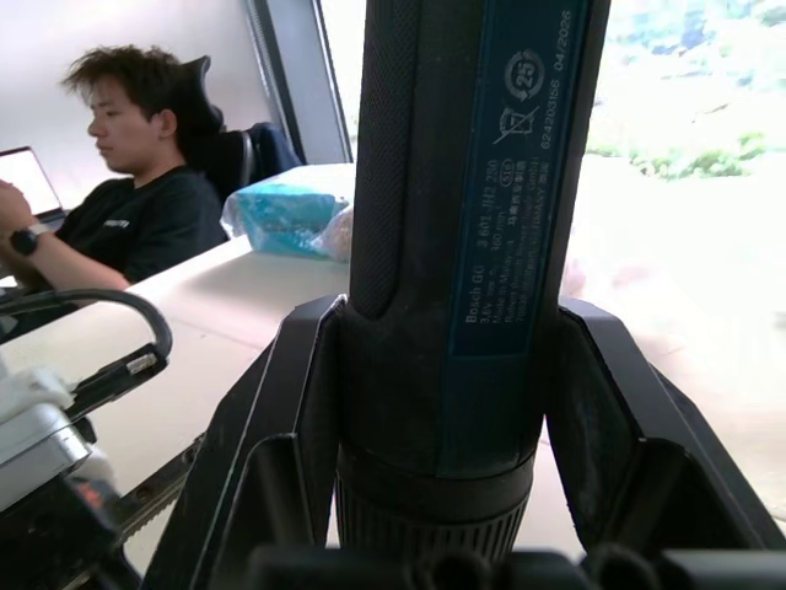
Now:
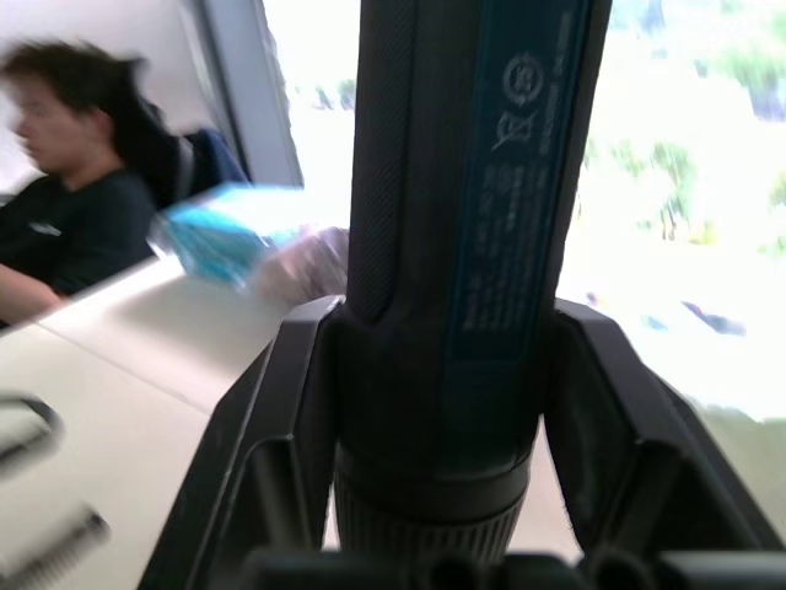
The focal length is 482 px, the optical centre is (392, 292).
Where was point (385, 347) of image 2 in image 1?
on the gripper
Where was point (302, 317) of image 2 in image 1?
on the gripper
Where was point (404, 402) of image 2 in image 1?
on the gripper
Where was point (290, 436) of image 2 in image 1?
on the gripper
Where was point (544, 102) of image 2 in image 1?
on the gripper
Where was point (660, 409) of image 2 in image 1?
on the gripper
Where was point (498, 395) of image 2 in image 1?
on the gripper
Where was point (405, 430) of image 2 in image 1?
on the gripper
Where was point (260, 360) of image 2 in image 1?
on the gripper
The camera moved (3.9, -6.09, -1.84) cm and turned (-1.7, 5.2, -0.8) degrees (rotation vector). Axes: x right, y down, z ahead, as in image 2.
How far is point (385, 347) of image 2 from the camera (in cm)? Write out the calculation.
Match in image 1: it moves with the camera, so can't triangulate
Depth by eye ~ 7.3 cm
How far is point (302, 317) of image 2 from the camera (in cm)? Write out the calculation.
Match in image 1: it moves with the camera, so can't triangulate
Depth by eye ~ 8.0 cm
